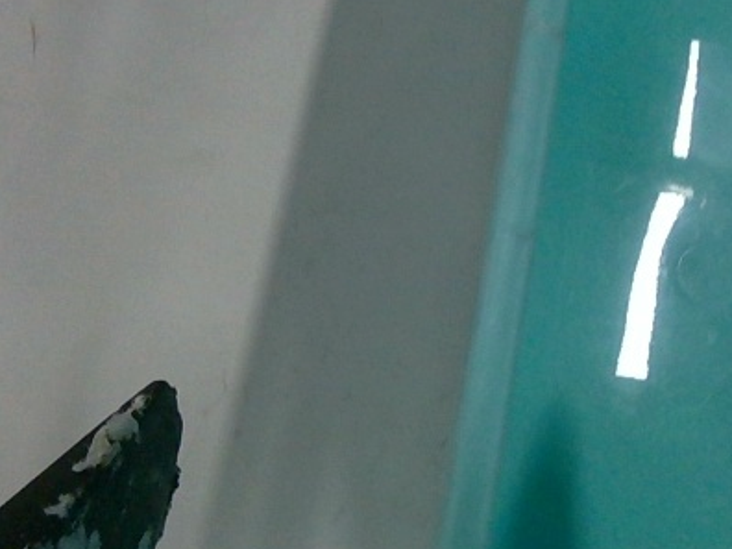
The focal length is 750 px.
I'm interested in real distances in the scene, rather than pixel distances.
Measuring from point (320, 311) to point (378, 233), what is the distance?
2.1 centimetres

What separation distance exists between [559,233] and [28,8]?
0.137 m

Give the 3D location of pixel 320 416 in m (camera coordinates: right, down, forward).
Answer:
(-0.009, 0.030, 0.160)

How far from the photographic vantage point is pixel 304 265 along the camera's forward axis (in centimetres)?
16.6

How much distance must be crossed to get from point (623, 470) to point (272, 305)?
8.3cm

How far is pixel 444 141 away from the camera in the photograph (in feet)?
0.563

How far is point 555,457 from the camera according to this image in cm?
15.8

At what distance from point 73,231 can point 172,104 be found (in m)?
0.036

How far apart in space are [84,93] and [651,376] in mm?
144

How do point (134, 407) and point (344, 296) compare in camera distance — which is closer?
point (134, 407)

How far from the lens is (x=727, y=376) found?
160 millimetres

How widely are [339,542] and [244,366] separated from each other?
4.1cm

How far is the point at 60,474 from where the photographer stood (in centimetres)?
8.2

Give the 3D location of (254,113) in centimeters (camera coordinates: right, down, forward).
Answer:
(-2.6, -3.8, 17.4)

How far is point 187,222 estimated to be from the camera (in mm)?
169

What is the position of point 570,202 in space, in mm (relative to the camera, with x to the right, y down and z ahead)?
(47, -17, 170)

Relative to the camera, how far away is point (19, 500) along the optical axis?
0.079m

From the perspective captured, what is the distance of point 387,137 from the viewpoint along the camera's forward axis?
0.172 metres

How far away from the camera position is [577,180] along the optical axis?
171mm

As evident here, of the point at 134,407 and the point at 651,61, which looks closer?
the point at 134,407

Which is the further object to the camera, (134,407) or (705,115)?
(705,115)
